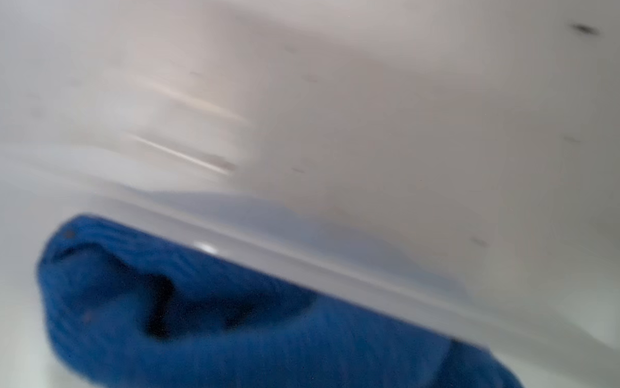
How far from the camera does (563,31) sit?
0.130m

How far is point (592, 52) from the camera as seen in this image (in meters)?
0.130

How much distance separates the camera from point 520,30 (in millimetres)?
131

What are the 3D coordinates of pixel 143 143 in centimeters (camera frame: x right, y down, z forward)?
(-7.2, -2.1, 14.3)

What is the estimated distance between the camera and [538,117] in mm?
132

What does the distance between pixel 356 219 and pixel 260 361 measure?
0.072 metres

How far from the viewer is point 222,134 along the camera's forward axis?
140 mm

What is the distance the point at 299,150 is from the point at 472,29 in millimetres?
78

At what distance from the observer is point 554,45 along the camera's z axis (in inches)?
5.15

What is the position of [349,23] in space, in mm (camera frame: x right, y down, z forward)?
(15, -63, 135)

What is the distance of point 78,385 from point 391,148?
0.164 m

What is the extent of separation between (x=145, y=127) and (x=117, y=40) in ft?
0.125

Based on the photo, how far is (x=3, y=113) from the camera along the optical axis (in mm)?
147

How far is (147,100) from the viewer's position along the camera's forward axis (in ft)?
0.464

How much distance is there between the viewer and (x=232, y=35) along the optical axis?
0.452 ft

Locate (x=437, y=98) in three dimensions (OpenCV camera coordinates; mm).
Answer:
(48, -34, 134)

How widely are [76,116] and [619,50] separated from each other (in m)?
0.216

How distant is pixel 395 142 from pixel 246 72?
65 mm
